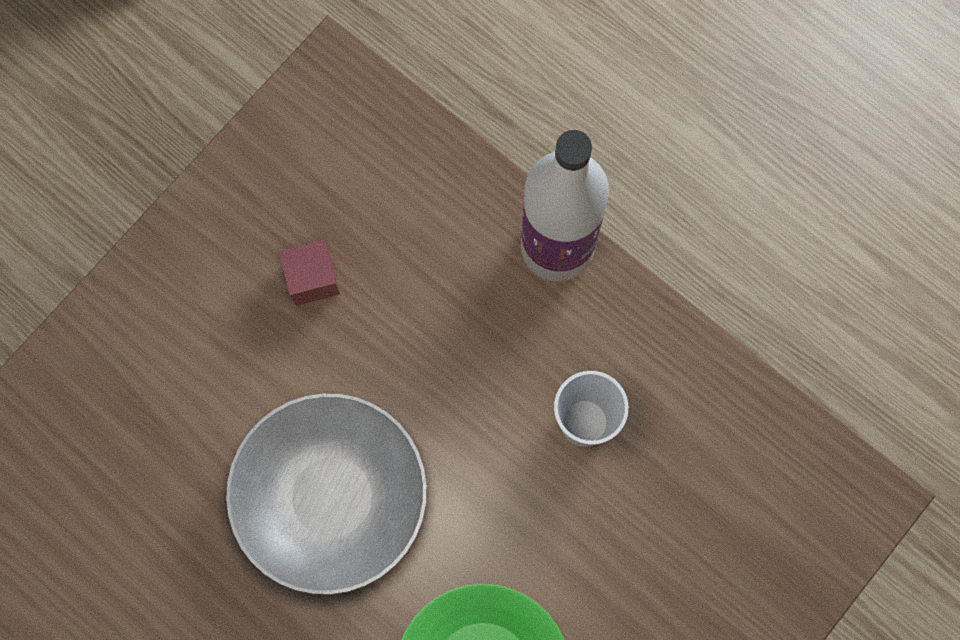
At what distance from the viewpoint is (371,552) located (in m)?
1.374

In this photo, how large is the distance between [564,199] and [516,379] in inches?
10.11

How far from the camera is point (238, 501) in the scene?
1366mm

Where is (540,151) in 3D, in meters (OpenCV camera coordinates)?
(0.096, -0.267, 2.235)

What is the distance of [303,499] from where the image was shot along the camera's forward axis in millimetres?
1398

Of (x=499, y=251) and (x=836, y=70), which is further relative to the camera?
(x=836, y=70)

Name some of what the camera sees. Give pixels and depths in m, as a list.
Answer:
- cup (590,408): 1.415 m
- bottle (563,209): 1.244 m

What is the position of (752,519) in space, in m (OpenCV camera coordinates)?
(0.269, 0.197, 1.393)

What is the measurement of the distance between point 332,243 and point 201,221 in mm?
139

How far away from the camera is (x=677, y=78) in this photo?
2.260 meters

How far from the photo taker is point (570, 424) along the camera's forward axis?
4.632 feet

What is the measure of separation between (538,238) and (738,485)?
32.3cm

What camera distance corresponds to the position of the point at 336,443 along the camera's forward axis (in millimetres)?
1408

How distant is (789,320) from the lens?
7.124ft

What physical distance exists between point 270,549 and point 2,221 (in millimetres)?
1078

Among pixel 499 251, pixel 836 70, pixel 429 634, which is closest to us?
pixel 429 634

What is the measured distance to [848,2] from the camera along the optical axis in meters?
2.286

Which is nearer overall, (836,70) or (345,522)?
(345,522)
